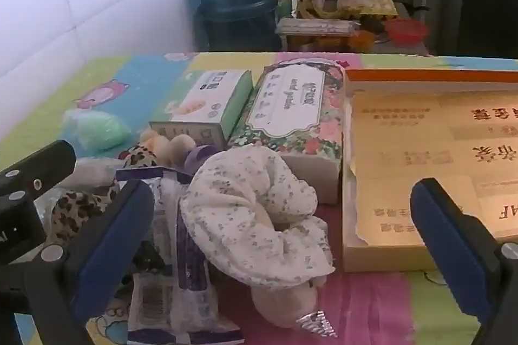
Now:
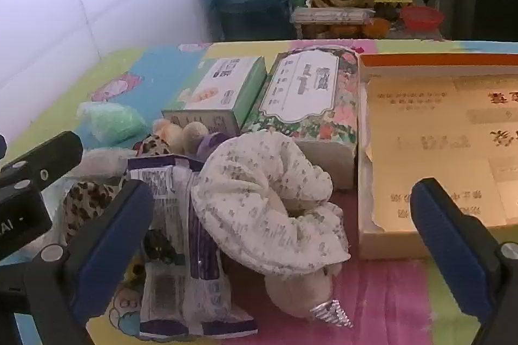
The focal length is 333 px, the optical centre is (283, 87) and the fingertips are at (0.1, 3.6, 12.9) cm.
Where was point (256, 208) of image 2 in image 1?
[244, 222]
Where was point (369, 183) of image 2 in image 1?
[353, 197]
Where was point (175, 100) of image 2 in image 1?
[162, 111]
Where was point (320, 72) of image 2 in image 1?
[306, 87]
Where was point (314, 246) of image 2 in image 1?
[300, 259]
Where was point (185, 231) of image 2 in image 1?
[173, 243]
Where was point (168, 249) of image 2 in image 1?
[156, 260]
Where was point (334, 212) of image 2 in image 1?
[319, 225]
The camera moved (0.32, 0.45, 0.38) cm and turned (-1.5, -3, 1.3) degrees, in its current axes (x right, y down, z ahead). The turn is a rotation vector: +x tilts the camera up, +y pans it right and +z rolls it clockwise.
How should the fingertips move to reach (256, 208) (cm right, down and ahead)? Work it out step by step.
Match in image 1: (244, 222)
Lens distortion: small
With the camera's turn undone = (244, 222) rotated by (1.5, 3, -1.3) degrees = (265, 212)
Parallax in x = 265 - 256 = 9 px, too small to triangulate
Depth by eye ≈ 15.0 cm
Right of the camera ≈ -1.3 cm
Down from the camera ≈ 5.7 cm
From the fingertips = (right, down, depth) - fingertips = (-1.3, 5.7, 15.0) - (0.1, 3.6, 12.9) = (-1.4, 2.1, 2.1) cm
Is that point where the fingertips would close? no
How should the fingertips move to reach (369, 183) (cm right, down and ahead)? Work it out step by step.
Match in image 1: (353, 197)
Lens distortion: small
With the camera's turn undone = (353, 197) rotated by (1.5, 3, -1.3) degrees = (373, 187)
Parallax in x = 373 - 369 = 4 px, too small to triangulate
Depth by eye ≈ 23.6 cm
Right of the camera ≈ 6.5 cm
Down from the camera ≈ 7.2 cm
From the fingertips = (right, down, depth) - fingertips = (6.5, 7.2, 23.6) - (0.1, 3.6, 12.9) = (6.4, 3.6, 10.7) cm
Is that point where the fingertips would close? no
